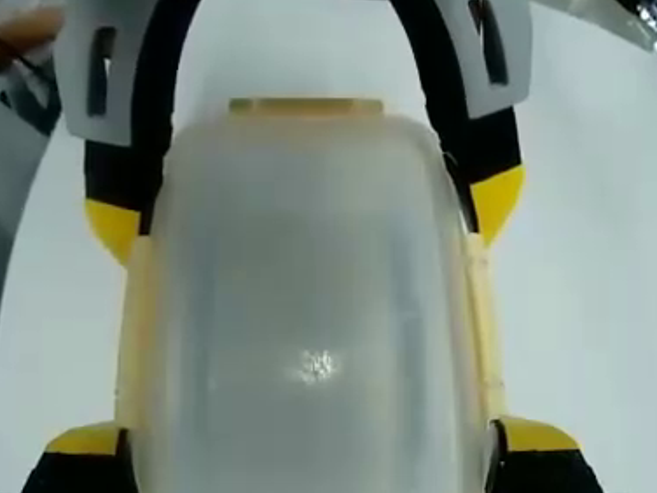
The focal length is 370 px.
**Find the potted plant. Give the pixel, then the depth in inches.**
not in view

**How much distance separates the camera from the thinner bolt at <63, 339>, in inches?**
thinner bolt not found

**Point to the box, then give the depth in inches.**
<311, 362>, 6.4 in

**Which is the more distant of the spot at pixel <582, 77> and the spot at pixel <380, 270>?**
the spot at pixel <582, 77>

